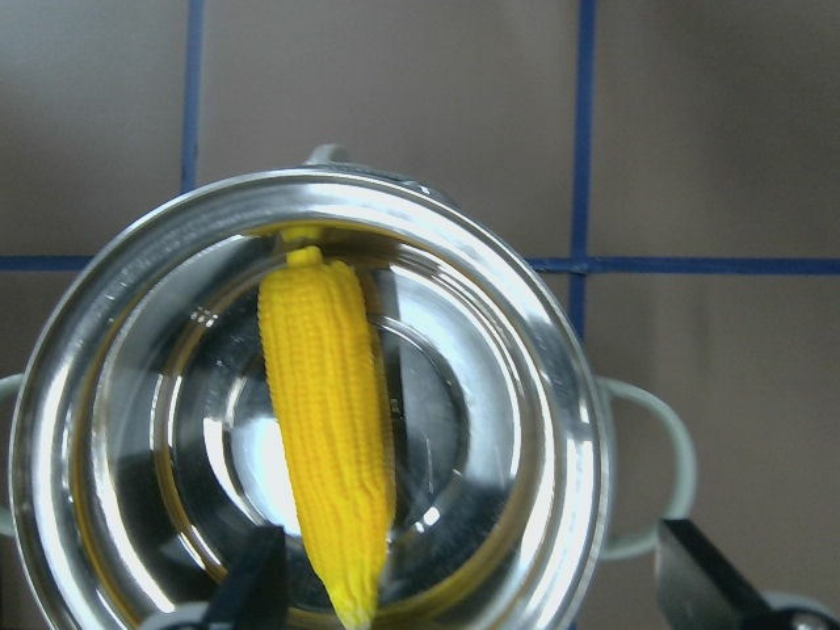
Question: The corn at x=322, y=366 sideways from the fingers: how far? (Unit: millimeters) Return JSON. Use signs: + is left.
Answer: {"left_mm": 58}

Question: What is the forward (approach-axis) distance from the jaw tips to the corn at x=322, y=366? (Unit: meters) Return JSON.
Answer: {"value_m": 0.116}

